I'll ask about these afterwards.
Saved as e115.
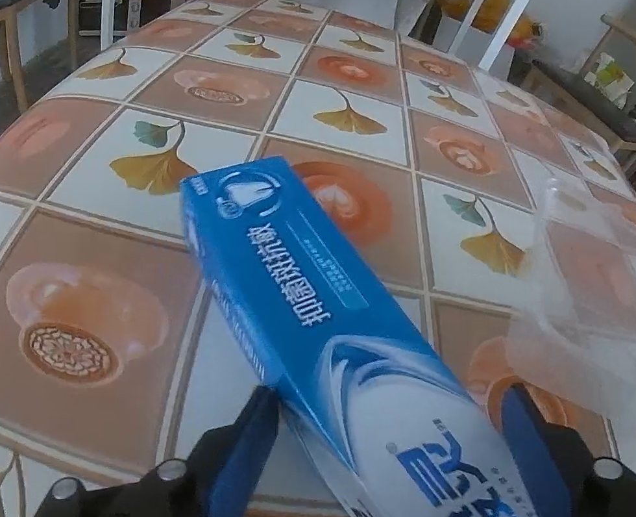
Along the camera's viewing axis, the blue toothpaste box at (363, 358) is 11.3 centimetres out.
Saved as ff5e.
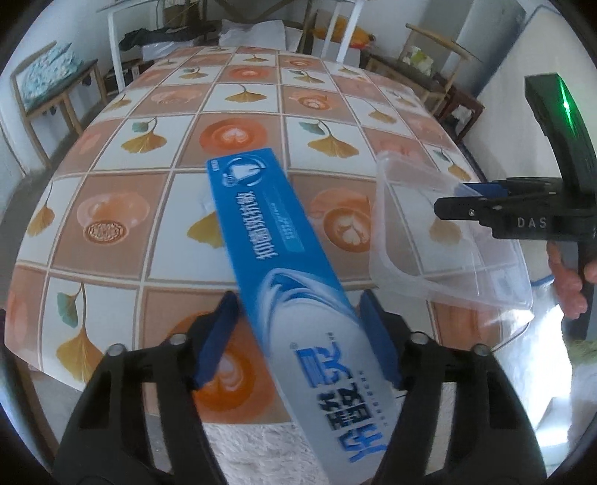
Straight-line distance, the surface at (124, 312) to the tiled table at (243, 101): 26.2 centimetres.
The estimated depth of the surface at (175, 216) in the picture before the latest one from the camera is 18.0 centimetres.
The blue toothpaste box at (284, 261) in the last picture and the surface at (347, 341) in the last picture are 4.6 centimetres apart.
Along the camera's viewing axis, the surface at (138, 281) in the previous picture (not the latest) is 15.3 centimetres out.
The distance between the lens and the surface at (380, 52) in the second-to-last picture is 40.9 centimetres.
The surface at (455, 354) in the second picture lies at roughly 6.4 centimetres from the camera.
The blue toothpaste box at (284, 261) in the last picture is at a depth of 10.5 centimetres.
